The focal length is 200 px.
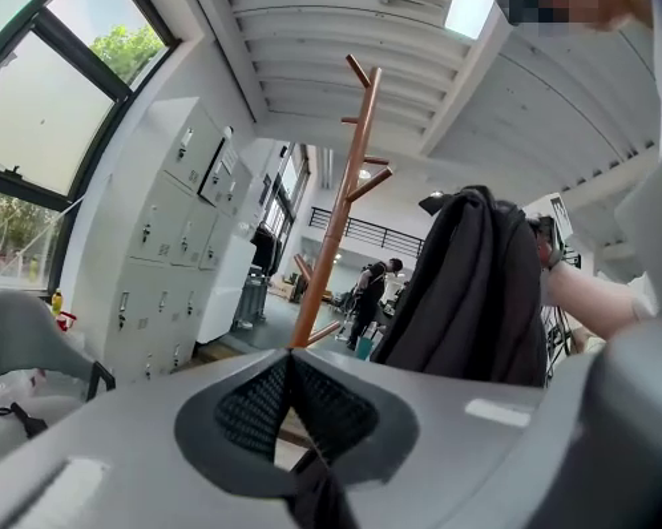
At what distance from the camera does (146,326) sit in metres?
0.840

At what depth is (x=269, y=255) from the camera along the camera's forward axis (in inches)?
133.22

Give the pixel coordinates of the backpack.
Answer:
(476, 295)

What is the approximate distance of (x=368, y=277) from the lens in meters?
3.115

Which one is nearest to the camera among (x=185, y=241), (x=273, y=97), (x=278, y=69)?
(x=185, y=241)

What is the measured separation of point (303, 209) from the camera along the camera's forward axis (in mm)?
5526

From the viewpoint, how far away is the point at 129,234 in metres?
0.613

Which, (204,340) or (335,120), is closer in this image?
(204,340)

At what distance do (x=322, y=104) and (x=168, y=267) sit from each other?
7.083ft

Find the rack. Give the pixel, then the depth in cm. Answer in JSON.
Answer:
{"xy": [343, 206], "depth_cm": 37.1}

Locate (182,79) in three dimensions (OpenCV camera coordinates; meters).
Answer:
(-0.962, -1.300, 0.810)

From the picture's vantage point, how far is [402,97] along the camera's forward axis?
4.954ft

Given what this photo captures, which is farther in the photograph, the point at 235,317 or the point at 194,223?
the point at 235,317

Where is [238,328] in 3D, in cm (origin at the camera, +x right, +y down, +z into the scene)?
(-108.5, 80.0, 219.6)

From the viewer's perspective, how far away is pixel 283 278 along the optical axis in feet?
18.269

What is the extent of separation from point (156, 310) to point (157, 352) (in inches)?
14.00

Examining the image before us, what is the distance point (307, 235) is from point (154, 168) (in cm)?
502.5

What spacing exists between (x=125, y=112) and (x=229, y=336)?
7.278ft

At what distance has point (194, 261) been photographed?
3.763 ft

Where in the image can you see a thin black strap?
[319, 505]
